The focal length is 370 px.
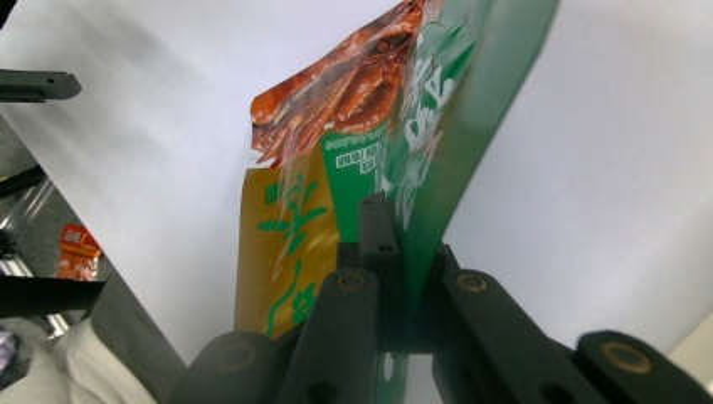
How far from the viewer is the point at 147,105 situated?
28.7cm

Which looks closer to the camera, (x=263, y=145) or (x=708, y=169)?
(x=708, y=169)

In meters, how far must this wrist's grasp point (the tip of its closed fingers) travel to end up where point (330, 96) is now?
0.14

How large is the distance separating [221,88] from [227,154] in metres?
0.05

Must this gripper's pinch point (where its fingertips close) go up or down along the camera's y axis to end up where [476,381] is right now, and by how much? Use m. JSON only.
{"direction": "down", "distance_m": 0.023}

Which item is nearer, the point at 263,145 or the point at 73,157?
the point at 263,145

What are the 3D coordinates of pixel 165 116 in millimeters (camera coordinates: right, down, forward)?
(-147, -65, 281)

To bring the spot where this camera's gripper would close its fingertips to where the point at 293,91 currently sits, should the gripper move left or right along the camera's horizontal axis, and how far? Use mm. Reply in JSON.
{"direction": "left", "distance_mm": 52}

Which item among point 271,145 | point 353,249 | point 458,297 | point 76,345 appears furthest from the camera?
point 76,345

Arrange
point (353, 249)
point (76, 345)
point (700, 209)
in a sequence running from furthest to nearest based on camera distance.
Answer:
point (76, 345)
point (700, 209)
point (353, 249)

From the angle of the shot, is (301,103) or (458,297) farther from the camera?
(301,103)

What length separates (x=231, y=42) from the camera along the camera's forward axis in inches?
10.58

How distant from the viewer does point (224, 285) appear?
0.836 ft

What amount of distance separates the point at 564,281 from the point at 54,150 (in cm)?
39.8

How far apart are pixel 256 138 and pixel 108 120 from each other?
140 millimetres

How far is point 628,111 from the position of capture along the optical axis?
7.68 inches

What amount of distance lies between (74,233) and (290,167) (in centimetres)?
129.0

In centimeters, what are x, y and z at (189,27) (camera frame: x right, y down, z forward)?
(-12.9, -13.5, 28.1)

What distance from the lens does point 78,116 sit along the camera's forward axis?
0.31 meters

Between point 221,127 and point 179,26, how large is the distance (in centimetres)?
9.4

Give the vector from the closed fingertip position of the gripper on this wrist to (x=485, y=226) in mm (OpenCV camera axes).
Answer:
(66, 8, 98)

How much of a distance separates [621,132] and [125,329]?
1.587ft

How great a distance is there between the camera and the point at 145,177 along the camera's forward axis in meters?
0.28

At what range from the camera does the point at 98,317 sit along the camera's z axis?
42.0cm

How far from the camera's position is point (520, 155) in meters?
0.21

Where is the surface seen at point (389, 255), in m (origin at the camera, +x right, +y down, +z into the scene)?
(0.008, 0.012, 0.084)

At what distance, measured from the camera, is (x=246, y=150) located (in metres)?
0.26
